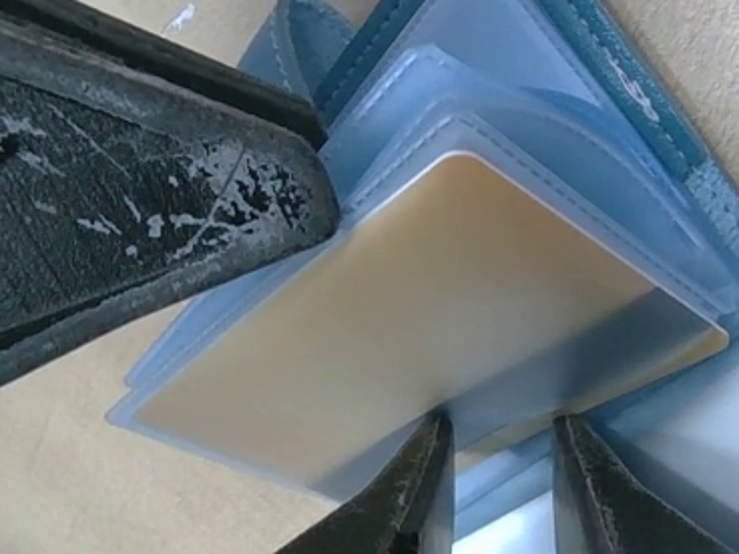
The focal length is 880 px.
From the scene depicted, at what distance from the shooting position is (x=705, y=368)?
0.414 feet

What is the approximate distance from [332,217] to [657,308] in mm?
45

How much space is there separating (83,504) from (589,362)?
0.203 m

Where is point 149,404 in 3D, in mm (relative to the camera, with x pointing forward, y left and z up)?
(149, 35, -21)

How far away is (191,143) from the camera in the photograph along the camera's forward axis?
102 millimetres

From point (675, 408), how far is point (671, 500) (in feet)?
0.050

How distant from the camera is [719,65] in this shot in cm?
12.2

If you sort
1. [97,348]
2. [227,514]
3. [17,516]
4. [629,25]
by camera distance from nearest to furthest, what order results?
1. [629,25]
2. [227,514]
3. [97,348]
4. [17,516]

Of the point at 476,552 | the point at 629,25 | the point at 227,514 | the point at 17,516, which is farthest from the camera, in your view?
the point at 17,516

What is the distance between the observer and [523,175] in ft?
0.335

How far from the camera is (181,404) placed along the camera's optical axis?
146 mm

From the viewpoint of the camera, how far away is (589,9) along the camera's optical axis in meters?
0.131

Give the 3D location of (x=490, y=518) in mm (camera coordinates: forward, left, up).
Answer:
(153, -22, -44)

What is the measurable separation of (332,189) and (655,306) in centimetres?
4.5

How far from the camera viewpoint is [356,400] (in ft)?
0.446

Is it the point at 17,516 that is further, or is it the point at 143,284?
the point at 17,516

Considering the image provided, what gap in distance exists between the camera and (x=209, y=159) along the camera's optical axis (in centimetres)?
10.3

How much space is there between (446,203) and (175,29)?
127mm

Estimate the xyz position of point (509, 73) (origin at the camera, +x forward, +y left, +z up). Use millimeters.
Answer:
(134, -22, 31)

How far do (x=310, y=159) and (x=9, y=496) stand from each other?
0.842 feet

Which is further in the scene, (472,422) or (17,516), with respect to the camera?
(17,516)

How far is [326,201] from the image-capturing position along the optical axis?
107 millimetres

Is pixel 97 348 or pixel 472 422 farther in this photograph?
pixel 97 348
